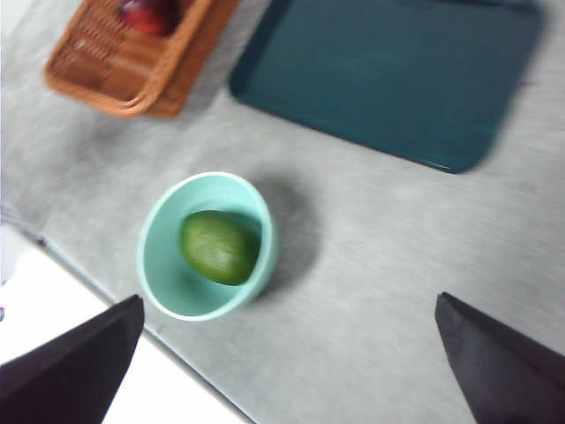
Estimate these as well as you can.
vertical offset, wrist-cam image, gripper line to the red apple
Tell me briefly. Answer: Target offset 0.111 m up.
So is the red apple left of the fingers, or right of them? Tell me briefly. Answer: I'm going with left.
How far in front of the end effector tip, along its axis, is the teal bowl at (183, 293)? Tell me briefly. Answer: The teal bowl: 0.179 m.
For alignment with the teal bowl, what lateral step should the arm take? Tell me briefly. Answer: Roughly 0.089 m to the left.
Robot self-check: advance 0.57 m in gripper direction; still short of the red apple? Yes or no? Answer: No
